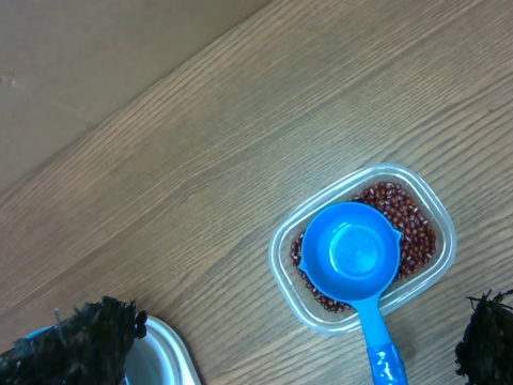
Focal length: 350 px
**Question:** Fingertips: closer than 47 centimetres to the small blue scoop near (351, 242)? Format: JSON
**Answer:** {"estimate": true}

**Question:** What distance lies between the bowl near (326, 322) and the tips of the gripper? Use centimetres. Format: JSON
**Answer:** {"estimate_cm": 22.3}

